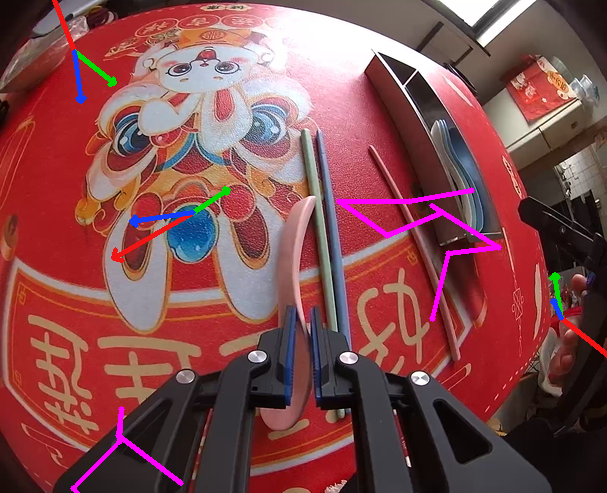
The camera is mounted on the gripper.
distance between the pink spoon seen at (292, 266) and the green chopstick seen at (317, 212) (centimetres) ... 5
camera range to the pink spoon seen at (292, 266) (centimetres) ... 14
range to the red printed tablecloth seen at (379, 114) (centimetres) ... 23
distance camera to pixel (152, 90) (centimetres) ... 15
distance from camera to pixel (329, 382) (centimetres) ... 7
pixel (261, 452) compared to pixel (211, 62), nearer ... pixel (261, 452)
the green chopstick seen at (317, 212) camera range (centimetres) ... 16
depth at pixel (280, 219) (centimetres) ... 16
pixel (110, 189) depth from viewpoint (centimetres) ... 12
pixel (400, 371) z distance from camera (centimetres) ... 16
